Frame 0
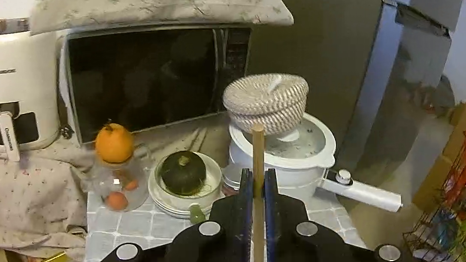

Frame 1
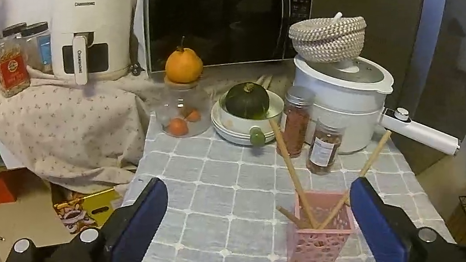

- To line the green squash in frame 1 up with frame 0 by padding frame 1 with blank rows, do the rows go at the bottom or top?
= top
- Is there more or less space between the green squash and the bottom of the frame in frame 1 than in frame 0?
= more
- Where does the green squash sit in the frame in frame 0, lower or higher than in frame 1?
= lower
